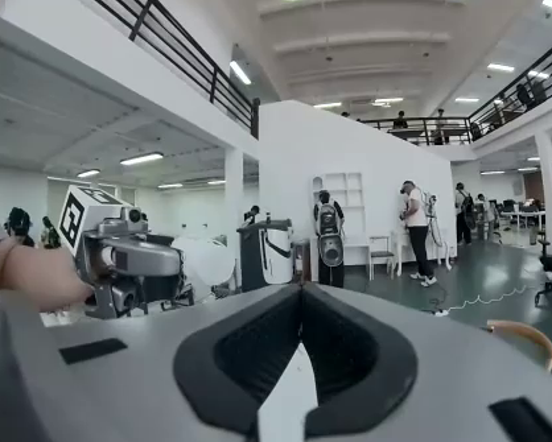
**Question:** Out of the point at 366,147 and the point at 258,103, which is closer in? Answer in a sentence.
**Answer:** The nearer one is the point at 366,147.

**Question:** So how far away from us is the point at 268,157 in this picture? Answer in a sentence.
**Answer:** Its depth is about 3.85 meters.

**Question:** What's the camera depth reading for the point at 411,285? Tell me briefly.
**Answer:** Looks like 2.50 meters.

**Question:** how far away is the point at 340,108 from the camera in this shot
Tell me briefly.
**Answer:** Approximately 6.87 meters.

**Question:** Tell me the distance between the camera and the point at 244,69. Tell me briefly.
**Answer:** 4.96 meters from the camera.

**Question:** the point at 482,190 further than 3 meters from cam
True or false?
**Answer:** true

